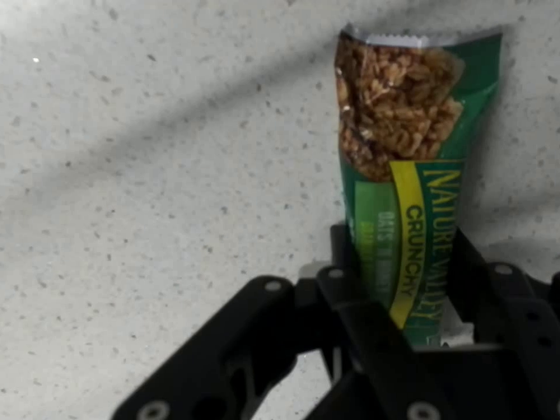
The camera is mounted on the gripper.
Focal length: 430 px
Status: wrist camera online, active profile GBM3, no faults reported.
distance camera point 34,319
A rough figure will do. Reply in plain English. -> The depth is 21 centimetres.
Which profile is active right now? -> GBM3
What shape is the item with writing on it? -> A long, flat rectangle
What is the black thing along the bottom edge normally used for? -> It is used for gripping and picking up objects.
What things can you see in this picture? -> A granola bar packet, black gripper fingers and a speckled surface
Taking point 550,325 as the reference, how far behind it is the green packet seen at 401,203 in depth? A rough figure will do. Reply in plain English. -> by 4 centimetres
